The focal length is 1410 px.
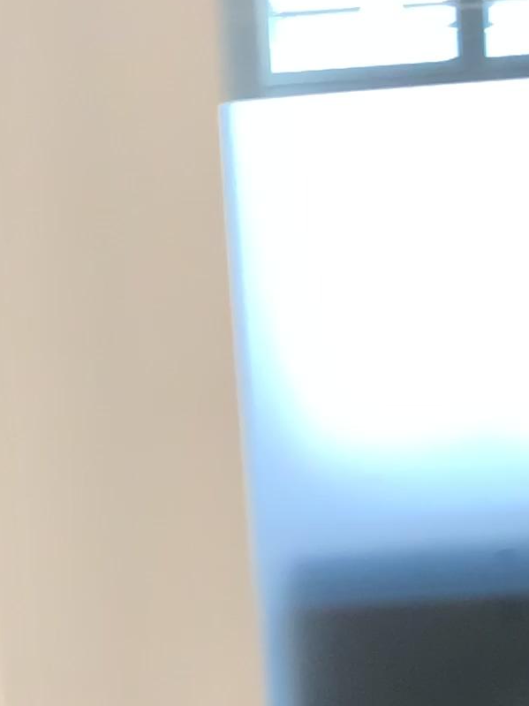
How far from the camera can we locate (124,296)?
1.23 m

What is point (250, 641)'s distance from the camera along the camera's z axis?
1.25 metres

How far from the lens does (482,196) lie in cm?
171

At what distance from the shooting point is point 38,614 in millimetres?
1210

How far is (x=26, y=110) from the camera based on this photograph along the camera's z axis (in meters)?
1.22

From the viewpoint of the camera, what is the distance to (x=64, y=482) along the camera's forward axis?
3.99ft

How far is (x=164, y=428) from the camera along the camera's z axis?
4.03ft

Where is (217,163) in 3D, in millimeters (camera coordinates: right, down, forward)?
(-54, -214, 1635)

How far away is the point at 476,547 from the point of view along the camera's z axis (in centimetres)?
170

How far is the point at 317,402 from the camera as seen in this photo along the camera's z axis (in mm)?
1680
